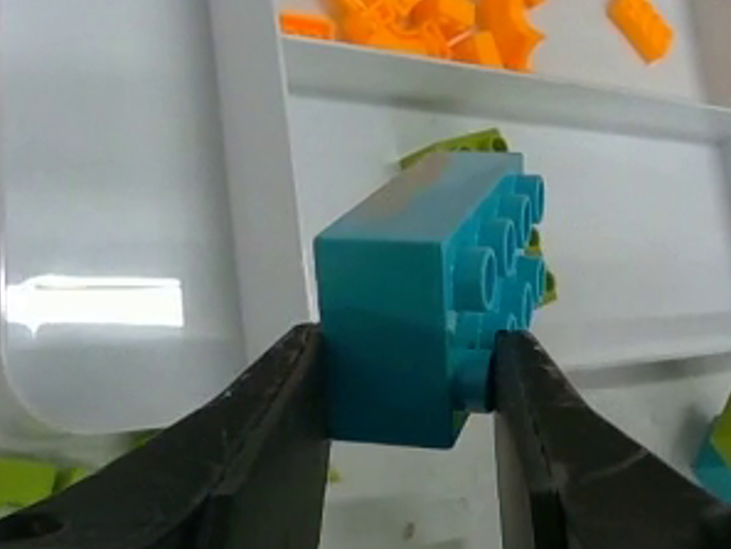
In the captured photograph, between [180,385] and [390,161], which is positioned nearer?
[180,385]

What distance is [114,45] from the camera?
0.28 meters

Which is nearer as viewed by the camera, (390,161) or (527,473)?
(527,473)

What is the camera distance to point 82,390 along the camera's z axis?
0.840 feet

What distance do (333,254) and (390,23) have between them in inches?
7.99

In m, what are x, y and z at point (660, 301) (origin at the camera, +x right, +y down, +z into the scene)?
(0.124, 0.011, 0.393)

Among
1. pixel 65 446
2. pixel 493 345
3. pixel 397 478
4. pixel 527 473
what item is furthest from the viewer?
pixel 397 478

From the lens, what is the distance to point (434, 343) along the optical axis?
0.14m

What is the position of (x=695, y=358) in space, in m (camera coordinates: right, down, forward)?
(0.141, 0.036, 0.401)

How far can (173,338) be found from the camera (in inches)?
10.74

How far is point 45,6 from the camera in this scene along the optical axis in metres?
0.27

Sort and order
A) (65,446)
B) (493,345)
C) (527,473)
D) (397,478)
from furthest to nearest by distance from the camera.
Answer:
1. (397,478)
2. (65,446)
3. (493,345)
4. (527,473)

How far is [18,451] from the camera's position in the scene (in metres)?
0.25

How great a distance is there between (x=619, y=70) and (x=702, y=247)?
8.7cm

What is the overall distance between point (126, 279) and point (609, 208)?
0.20 metres

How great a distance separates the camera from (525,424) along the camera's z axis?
0.11 meters

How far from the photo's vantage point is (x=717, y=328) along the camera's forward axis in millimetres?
411

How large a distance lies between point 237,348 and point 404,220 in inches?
5.76

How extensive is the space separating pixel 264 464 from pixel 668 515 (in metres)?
0.05

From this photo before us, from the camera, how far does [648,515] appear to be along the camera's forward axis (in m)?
0.08

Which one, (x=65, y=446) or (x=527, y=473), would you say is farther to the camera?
(x=65, y=446)

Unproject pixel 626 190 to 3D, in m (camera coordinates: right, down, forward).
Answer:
(0.110, -0.035, 0.395)

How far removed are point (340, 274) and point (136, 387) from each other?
5.55 inches
